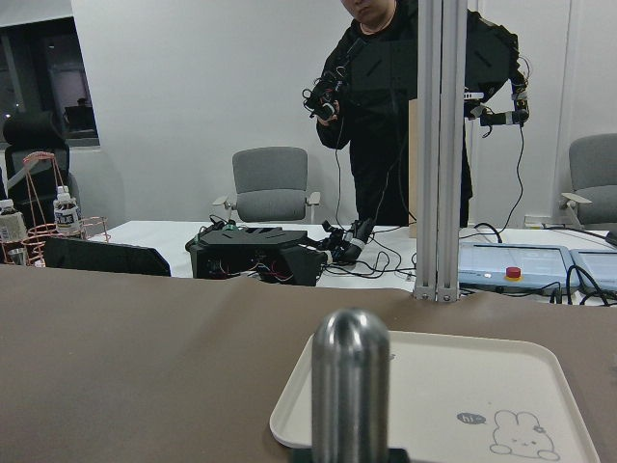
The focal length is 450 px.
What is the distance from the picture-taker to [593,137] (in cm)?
220.4

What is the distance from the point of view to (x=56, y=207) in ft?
3.963

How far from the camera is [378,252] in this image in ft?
4.023

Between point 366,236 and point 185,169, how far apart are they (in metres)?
2.102

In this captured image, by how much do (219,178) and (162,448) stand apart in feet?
8.408

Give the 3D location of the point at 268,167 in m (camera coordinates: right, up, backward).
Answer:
(-0.240, 0.365, -2.592)

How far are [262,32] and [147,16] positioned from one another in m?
0.747

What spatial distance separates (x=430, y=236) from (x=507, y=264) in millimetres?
429

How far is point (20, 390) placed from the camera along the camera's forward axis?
56.3 centimetres

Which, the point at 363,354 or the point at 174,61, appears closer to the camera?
the point at 363,354

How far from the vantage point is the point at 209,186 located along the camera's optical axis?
9.679 ft

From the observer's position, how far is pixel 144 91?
285.5 centimetres

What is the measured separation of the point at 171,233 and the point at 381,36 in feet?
3.305

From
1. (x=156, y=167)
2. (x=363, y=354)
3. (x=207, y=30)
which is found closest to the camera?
(x=363, y=354)

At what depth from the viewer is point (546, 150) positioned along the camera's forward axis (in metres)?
2.372

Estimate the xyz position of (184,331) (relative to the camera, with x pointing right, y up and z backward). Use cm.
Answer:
(-19.0, -15.4, -67.8)

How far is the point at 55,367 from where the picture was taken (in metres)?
0.611

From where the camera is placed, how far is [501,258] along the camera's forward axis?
104.3 cm

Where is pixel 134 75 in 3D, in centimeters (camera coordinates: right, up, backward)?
(-111.7, 98.4, -284.0)

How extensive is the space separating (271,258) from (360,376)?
90.8cm

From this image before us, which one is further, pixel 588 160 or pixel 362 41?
pixel 588 160

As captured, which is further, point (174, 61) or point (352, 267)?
point (174, 61)

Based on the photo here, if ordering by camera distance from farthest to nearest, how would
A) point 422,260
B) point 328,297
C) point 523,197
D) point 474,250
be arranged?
point 523,197 → point 474,250 → point 328,297 → point 422,260
